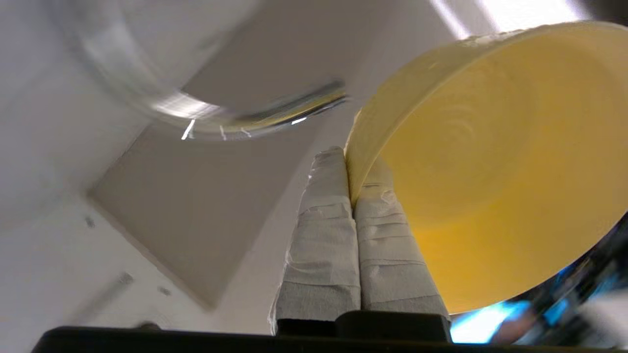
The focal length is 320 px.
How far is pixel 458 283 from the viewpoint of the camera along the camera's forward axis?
185 millimetres

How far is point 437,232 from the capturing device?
0.198m

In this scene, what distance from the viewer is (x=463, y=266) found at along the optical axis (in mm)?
189

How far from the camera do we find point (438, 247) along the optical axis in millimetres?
194
